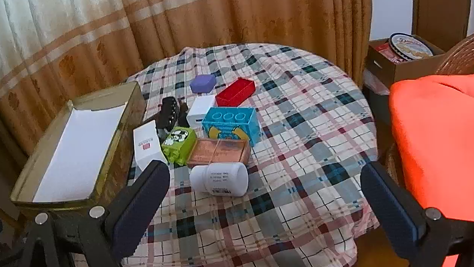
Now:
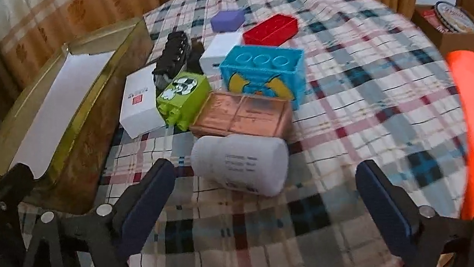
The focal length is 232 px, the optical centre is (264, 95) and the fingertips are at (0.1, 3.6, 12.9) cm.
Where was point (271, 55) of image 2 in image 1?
[234, 113]
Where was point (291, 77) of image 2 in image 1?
[247, 126]
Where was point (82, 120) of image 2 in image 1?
[109, 162]
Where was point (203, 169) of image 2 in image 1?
[197, 184]
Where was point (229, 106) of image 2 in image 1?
[210, 147]
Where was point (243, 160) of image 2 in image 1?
[220, 174]
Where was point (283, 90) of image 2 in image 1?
[243, 135]
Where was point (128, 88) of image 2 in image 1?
[136, 139]
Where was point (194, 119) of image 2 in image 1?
[188, 157]
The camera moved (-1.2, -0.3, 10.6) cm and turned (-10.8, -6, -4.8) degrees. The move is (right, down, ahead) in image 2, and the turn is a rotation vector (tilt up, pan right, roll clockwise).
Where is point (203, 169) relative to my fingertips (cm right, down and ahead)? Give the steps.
In image 1: (197, 184)
Lens distortion: too large to triangulate
Depth by eye ≈ 13.7 cm
Right of the camera ≈ -3.8 cm
Down from the camera ≈ 4.6 cm
From the fingertips = (right, down, depth) - fingertips = (-3.8, 4.6, 13.7) - (0.1, 3.6, 12.9) = (-3.9, 1.0, 0.8) cm
If I closed now, would that point be between the fingertips? maybe
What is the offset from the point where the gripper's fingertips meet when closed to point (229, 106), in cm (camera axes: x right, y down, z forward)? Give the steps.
In image 1: (210, 147)
Lens distortion: small
Without the rotation = (210, 147) rotated by (10.8, 6, 4.8) degrees = (234, 98)
Shift in y = 98 - 106 = -8 px, too small to triangulate
Depth by eye ≈ 18.3 cm
Right of the camera = (x - centre x) × depth / focal length = (229 - 264) × 18.3 / 232 = -2.8 cm
Down from the camera = (y - centre y) × depth / focal length = (106 - 95) × 18.3 / 232 = 0.9 cm
From the fingertips = (right, down, depth) - fingertips = (-2.8, 0.9, 18.3) - (0.1, 3.6, 12.9) = (-2.9, -2.7, 5.4) cm
If I closed now, would that point be between the fingertips? no
